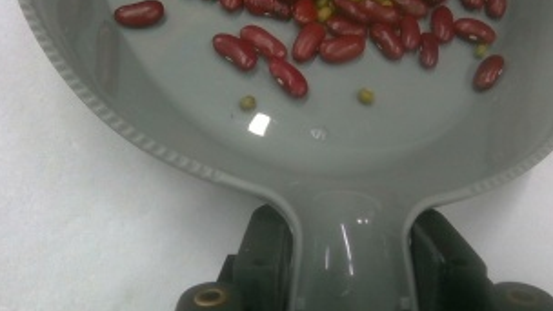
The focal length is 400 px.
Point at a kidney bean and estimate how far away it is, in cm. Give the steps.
Location: (140, 13)
Endpoints: (115, 13), (162, 13)
Size in pixels = 162 - 115 = 47 px
True size: about 1.3 cm
Distance from the camera = focal length * true size / size in pixels = 400 * 1.3 / 47 = 11.1 cm
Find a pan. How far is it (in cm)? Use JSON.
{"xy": [350, 160], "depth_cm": 11.4}
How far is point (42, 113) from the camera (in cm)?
11.7
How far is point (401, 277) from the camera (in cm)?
8.2
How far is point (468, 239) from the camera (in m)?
0.131
